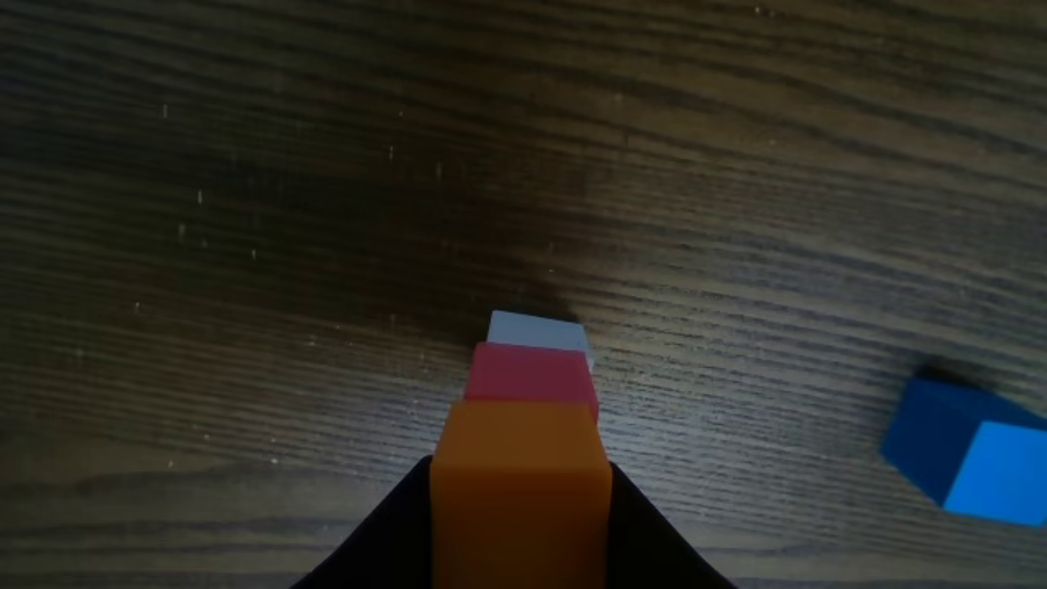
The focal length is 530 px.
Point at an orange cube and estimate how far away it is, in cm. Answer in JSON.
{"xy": [522, 488], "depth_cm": 7.6}
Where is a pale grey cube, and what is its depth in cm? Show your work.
Location: (537, 332)
Edges: (491, 321), (589, 348)
Span in the image = sqrt((589 - 491)^2 + (348 - 321)^2) = 102 px
True span ≈ 2.6 cm
Depth = focal length * true span / span in the image = 530 * 2.6 / 102 = 13.5 cm
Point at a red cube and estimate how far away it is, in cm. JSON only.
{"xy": [532, 375], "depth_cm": 10.9}
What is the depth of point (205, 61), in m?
0.134
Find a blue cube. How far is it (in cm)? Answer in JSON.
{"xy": [969, 454], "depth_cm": 13.0}
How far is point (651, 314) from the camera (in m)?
0.148
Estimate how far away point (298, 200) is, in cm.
14.2
